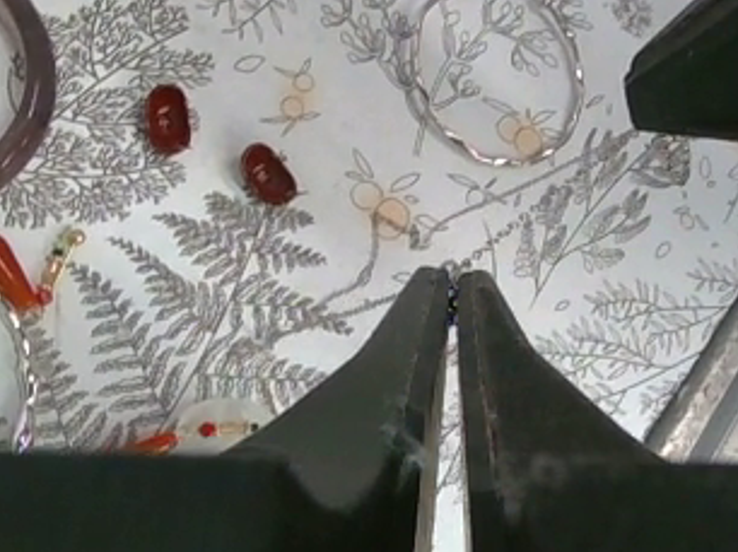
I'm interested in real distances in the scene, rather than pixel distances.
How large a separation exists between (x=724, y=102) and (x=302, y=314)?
0.452 feet

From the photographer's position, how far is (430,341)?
0.115 metres

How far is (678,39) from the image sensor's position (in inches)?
6.39

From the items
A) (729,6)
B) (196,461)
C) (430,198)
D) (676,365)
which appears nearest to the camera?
(196,461)

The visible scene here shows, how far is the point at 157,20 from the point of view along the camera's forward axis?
10.43 inches

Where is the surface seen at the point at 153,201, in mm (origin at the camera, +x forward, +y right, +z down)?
(256, -57, -20)

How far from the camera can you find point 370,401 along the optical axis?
0.096 m

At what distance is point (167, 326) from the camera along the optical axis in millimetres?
251

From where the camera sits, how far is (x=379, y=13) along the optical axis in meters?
0.292

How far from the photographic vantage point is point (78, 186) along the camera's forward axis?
249mm

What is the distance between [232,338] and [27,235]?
0.058 meters

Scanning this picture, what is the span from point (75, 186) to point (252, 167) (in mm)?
46

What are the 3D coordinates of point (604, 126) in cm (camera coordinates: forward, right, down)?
(31.7, 8.2, -5.2)

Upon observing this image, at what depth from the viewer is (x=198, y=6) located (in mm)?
270

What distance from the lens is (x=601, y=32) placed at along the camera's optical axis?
0.325m

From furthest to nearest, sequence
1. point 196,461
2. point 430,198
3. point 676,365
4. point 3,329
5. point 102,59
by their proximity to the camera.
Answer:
point 676,365, point 430,198, point 102,59, point 3,329, point 196,461

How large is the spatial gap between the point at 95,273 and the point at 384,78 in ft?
0.341

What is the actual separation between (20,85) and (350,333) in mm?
110

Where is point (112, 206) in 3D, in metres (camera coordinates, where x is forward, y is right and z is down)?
(0.252, -0.066, -0.019)

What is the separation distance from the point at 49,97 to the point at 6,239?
3.8cm

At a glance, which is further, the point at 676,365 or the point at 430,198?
the point at 676,365

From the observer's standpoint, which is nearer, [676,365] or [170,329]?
[170,329]
